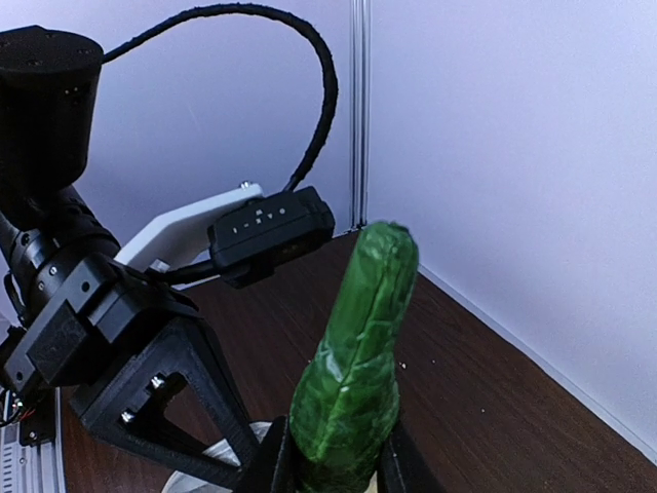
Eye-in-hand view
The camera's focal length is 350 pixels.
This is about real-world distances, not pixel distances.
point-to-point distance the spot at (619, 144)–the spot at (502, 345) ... 0.36 m.
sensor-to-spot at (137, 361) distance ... 0.11 m.
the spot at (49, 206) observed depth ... 0.13 m.
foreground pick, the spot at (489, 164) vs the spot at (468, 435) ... The spot at (468, 435).
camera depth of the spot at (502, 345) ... 0.51 m.
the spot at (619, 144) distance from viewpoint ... 0.32 m.
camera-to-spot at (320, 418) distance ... 0.06 m.
